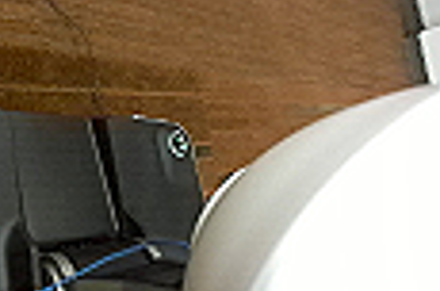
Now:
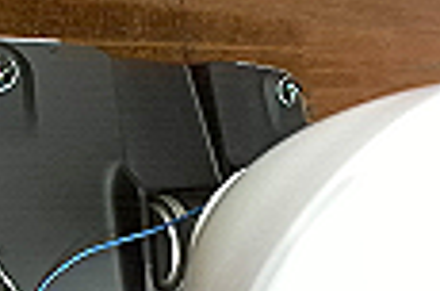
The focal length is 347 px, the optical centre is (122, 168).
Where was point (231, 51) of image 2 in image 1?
[138, 97]
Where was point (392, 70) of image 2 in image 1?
[276, 114]
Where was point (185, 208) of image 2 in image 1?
[74, 267]
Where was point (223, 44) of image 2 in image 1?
[131, 89]
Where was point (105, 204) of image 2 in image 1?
out of view
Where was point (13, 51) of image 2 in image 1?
out of view
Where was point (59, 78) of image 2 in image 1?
out of view
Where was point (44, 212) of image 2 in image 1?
out of view
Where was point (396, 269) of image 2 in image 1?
out of view
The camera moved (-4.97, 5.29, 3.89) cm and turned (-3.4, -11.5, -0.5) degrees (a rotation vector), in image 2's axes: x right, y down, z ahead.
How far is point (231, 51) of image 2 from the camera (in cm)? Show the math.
Same point in image 1: (138, 97)
Lens distortion: small
Corrected for the turn = (138, 97) rotated by (3.4, 11.5, 0.5) degrees = (211, 73)
Disparity in y = 73 - 51 = 22 px
Pixels from centre = 73 - 168 = -95 px
Depth = (focal length * move down - pixels from centre * move ahead) / disparity = (347 * 5.29 - (-95) * 3.89) / 22 = (1835.63 - (-369.55)) / 22 = 2205.18 / 22 = 100.2 cm
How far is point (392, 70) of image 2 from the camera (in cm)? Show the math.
Same point in image 1: (276, 114)
Lens distortion: small
Corrected for the turn = (276, 114) rotated by (3.4, 11.5, 0.5) degrees = (372, 86)
Disparity in x = 372 - 392 = -20 px
Pixels from centre = 372 - 122 = 250 px
Depth = (focal length * move right - pixels from centre * move ahead) / disparity = (347 * (-4.97) - 250 * 3.89) / (-20) = (-1724.59 - 972.5) / (-20) = -2697.09 / (-20) = 134.9 cm
